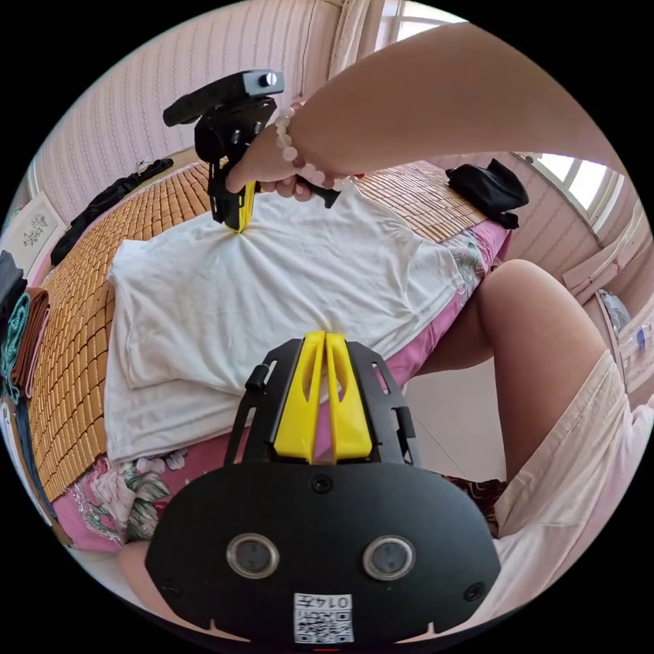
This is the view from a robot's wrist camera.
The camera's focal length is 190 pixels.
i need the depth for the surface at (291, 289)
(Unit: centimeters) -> 20 centimeters
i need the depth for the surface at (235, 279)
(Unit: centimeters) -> 20 centimeters
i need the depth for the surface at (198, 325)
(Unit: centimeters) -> 17 centimeters
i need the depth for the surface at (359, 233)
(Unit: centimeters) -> 26 centimeters
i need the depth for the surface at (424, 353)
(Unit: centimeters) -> 23 centimeters
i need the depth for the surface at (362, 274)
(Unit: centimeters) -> 22 centimeters
